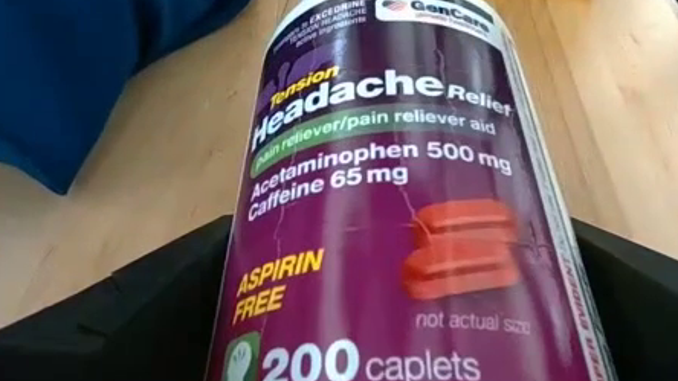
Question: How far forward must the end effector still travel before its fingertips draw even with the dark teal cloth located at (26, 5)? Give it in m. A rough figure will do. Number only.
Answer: 0.02

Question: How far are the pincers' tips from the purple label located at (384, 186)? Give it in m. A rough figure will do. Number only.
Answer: 0.04

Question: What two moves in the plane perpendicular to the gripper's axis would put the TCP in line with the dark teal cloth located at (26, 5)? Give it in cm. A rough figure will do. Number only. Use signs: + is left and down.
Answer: (8, -5)

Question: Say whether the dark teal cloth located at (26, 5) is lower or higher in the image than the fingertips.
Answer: higher

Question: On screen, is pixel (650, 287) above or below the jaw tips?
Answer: below

